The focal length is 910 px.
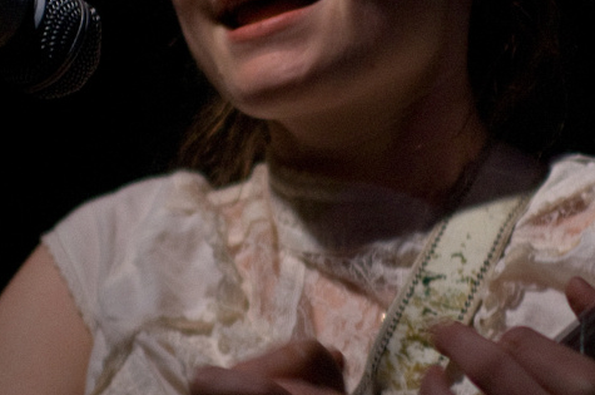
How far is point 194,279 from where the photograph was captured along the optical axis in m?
1.33

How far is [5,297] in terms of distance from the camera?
142 cm

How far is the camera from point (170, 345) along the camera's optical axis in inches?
48.8

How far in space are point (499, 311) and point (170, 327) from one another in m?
0.44

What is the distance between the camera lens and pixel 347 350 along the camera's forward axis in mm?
1240

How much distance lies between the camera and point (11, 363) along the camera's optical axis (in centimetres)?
134

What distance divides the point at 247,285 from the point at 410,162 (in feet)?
0.97

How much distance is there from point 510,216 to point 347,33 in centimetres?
34

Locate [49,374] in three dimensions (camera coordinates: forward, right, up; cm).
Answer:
(133, -36, -25)

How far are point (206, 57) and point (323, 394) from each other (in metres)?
0.58

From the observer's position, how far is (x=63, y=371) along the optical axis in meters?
1.33

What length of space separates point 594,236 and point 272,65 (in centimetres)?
45

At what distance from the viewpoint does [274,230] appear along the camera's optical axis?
4.53 ft

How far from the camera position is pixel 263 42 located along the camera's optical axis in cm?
117

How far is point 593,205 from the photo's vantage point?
47.4 inches

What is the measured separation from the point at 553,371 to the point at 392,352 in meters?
0.43

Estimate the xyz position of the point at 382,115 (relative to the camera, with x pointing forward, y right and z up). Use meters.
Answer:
(1.29, 0.12, 0.12)

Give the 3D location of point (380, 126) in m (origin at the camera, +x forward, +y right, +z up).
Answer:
(1.31, 0.12, 0.10)
